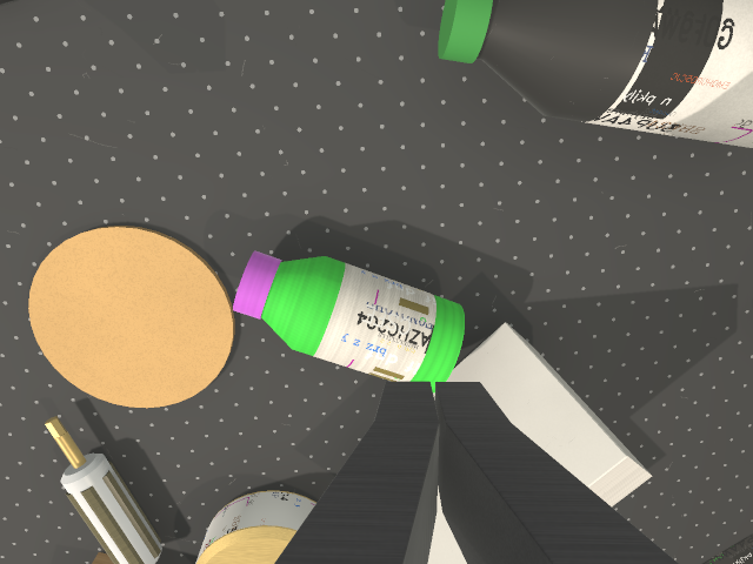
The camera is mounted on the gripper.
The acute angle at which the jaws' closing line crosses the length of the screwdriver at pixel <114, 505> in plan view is 72°.
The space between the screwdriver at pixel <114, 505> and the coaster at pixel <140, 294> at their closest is 18 millimetres.
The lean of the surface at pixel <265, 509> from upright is 0°.
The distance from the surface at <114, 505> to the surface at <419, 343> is 201 millimetres.
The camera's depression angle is 71°.
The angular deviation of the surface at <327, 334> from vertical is 84°.
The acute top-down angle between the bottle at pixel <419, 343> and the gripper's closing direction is 22°.
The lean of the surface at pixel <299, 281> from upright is 40°.
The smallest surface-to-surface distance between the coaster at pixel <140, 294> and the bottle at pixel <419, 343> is 15 millimetres.
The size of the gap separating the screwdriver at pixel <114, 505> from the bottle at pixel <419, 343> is 123 millimetres.
